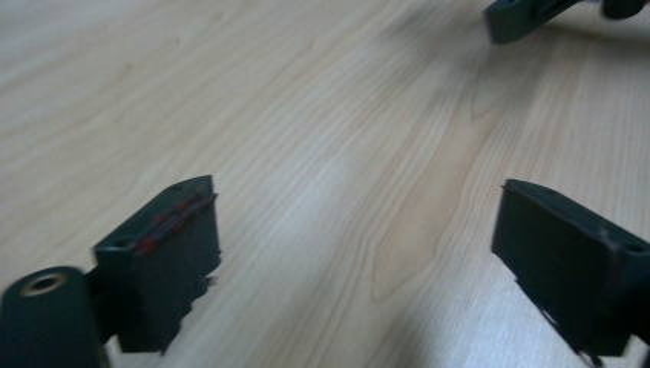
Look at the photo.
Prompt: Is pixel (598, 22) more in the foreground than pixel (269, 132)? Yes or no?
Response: No

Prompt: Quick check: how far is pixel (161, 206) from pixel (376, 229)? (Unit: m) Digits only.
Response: 0.096

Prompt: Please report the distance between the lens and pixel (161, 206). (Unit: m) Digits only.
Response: 0.076

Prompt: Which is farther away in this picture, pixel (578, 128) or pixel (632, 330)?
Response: pixel (578, 128)

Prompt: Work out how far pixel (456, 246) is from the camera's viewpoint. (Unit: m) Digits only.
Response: 0.144

